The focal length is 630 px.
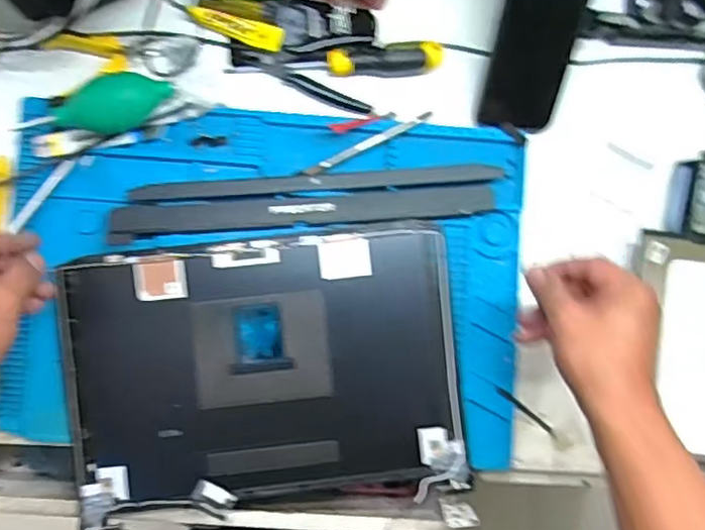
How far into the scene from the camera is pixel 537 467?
0.610m

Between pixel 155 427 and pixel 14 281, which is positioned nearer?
pixel 14 281

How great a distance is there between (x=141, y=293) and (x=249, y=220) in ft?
0.395

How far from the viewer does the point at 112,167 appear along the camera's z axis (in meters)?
0.566

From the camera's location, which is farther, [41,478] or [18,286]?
[41,478]

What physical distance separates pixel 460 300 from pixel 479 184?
4.48 inches

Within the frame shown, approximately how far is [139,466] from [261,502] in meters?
0.119

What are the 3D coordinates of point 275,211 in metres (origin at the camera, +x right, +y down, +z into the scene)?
(-0.072, -0.050, 0.586)

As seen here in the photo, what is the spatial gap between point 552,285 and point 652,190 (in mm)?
209

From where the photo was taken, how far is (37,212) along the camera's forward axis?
556 mm

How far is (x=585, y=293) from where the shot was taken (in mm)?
529

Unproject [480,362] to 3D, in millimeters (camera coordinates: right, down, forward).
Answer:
(118, 92, 599)

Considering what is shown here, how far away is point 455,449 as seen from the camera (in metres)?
0.589

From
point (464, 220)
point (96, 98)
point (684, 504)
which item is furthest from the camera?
point (464, 220)

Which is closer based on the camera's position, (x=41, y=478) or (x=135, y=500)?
(x=135, y=500)

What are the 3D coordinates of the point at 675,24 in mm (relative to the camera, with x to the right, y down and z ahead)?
(302, -225, 637)

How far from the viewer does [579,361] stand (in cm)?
46.2

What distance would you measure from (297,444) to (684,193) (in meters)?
0.438

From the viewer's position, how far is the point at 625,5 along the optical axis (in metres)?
0.624

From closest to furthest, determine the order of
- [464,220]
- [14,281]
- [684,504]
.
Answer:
1. [684,504]
2. [14,281]
3. [464,220]

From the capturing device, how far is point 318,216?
58.9 centimetres

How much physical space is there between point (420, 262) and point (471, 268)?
0.053m

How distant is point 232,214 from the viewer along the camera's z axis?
58.1 centimetres
